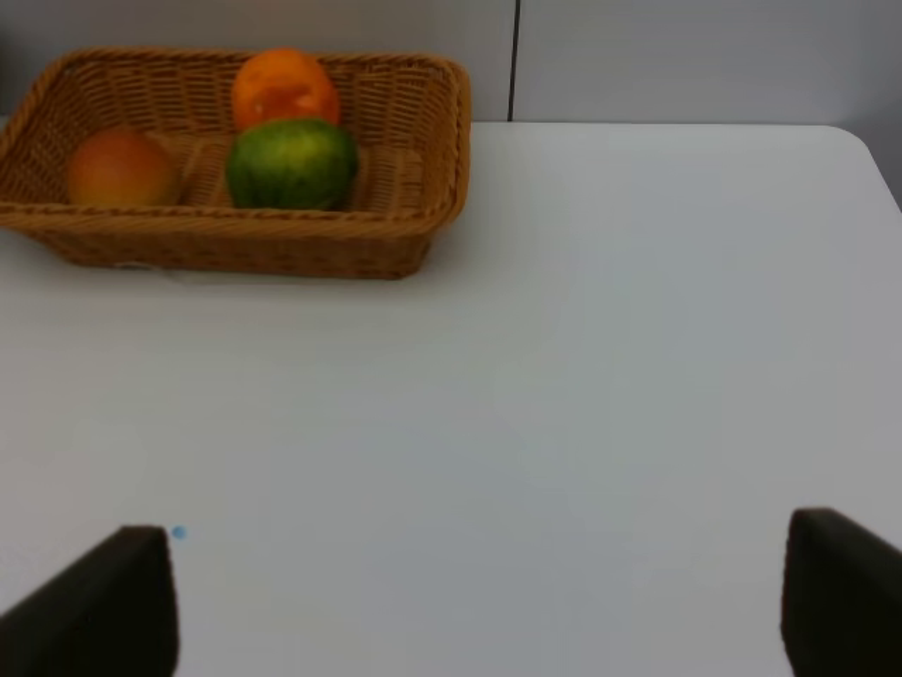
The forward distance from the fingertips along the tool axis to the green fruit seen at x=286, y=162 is 424 mm.
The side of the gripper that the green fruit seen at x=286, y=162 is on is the left.
